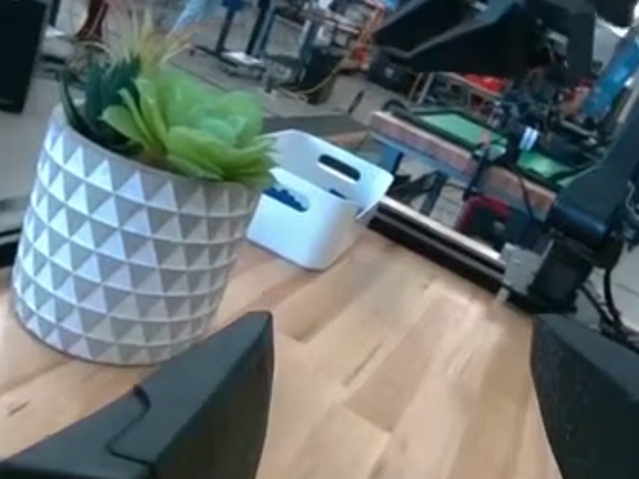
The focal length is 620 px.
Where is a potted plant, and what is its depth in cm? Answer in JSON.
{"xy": [156, 154], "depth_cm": 32.9}
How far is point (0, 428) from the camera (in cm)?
29.2
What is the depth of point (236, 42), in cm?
510.7
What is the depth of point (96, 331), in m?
0.349
